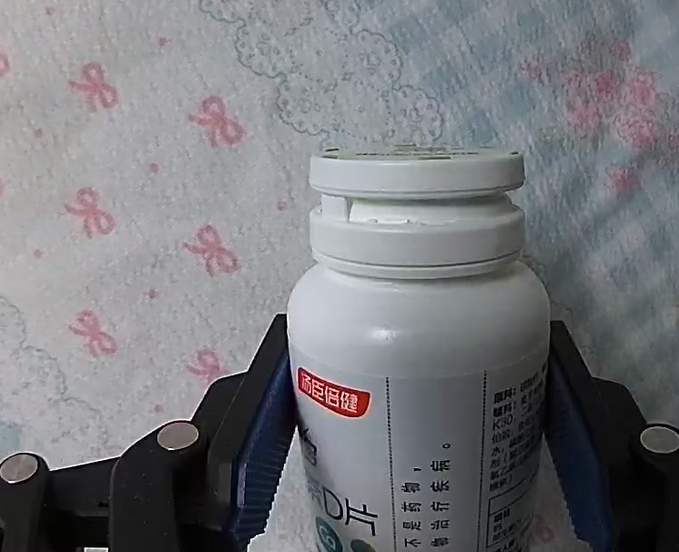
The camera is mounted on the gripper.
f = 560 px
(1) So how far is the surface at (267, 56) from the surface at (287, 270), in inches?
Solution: About 2.5 inches, straight-line.
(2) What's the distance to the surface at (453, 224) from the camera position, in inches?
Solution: About 3.2 inches from the camera.
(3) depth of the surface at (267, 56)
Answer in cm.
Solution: Close to 15.3 centimeters.
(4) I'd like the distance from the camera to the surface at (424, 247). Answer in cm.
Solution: Maybe 8.3 centimeters.
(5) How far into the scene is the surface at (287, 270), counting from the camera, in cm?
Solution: It's about 16.6 centimeters away.
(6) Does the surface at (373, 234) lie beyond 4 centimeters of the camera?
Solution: yes
